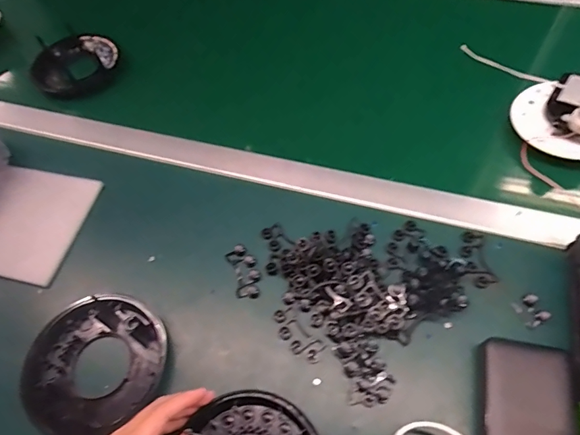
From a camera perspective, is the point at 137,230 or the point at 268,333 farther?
the point at 137,230

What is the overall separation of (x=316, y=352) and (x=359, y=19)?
2.187 feet

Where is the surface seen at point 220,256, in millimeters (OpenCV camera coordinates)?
(-75, 43, 459)

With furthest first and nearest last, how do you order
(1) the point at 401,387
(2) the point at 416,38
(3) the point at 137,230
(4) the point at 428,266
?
(2) the point at 416,38 > (3) the point at 137,230 > (4) the point at 428,266 > (1) the point at 401,387

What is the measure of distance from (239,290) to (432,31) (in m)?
0.671

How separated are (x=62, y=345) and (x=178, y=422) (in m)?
0.141

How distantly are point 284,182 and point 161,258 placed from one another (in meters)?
0.166

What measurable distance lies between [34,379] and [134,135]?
311mm

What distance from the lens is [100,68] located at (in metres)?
0.593

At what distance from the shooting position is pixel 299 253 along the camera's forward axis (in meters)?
0.442

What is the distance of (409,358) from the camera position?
1.285 feet

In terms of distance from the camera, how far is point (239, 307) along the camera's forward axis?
429 millimetres

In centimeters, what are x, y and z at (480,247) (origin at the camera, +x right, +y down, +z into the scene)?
(19.9, 3.1, 44.6)

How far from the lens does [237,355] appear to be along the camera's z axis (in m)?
0.409

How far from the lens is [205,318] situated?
0.429 m

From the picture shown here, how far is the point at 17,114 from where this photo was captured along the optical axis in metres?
0.589

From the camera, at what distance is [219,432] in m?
0.368

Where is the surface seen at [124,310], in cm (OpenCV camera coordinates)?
(-16.5, 9.2, 42.1)

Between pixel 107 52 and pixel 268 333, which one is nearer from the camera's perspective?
pixel 268 333

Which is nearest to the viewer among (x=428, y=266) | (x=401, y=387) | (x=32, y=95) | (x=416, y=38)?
(x=401, y=387)

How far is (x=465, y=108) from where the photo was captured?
916 millimetres

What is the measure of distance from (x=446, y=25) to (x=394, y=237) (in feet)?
1.827

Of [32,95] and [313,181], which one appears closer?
[313,181]
